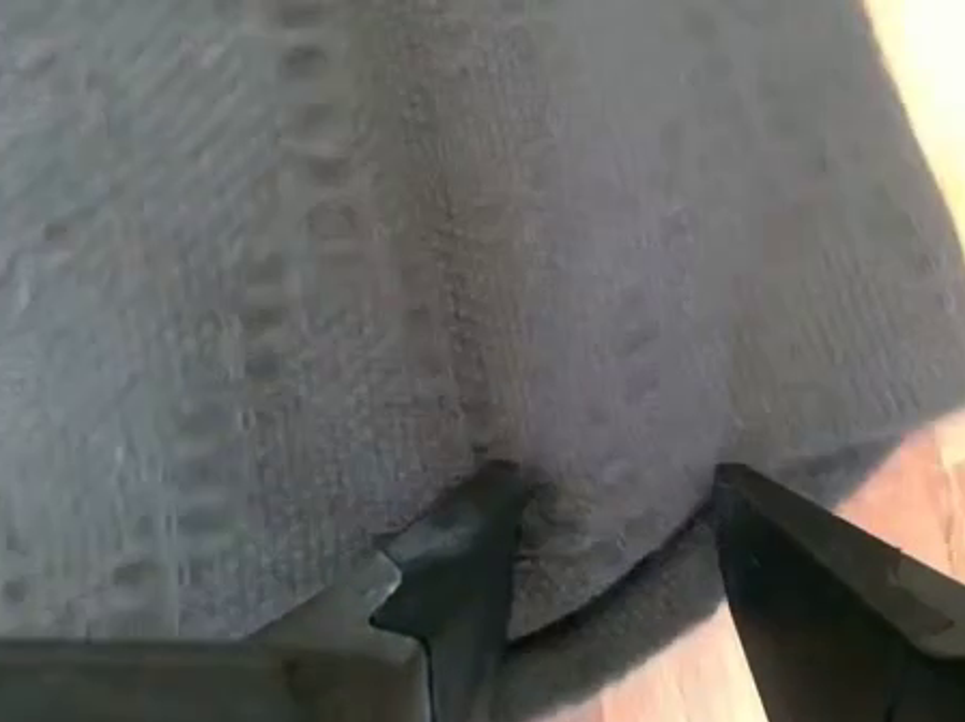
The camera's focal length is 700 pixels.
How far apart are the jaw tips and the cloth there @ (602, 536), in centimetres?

0.8 centimetres

